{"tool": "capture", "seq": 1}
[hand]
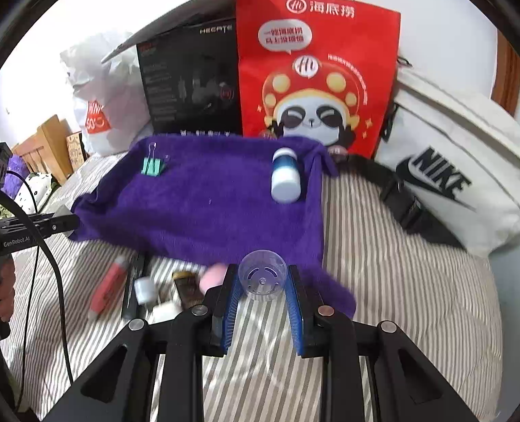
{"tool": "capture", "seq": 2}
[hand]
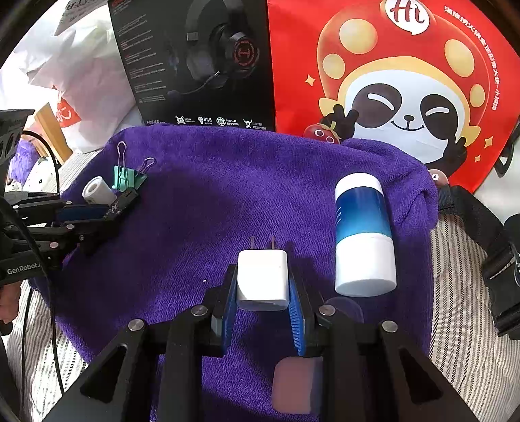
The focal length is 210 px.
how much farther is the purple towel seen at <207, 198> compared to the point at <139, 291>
0.046 meters
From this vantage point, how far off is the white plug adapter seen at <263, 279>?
0.102 meters
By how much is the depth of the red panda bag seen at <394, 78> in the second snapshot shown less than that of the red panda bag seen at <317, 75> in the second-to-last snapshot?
0.138 meters
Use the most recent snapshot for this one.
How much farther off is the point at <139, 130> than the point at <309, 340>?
0.146 meters
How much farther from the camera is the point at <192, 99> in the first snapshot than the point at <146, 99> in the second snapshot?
0.102 meters
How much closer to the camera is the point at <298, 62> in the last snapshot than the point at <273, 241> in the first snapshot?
0.093 meters
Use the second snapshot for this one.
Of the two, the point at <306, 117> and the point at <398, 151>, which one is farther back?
the point at <306, 117>
